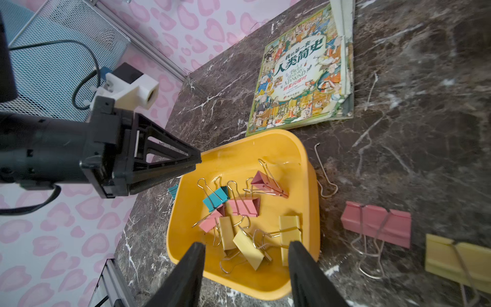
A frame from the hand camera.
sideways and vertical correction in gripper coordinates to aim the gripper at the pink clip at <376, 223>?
right 11.9cm, down 3.4cm
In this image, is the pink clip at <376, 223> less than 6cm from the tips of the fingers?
no
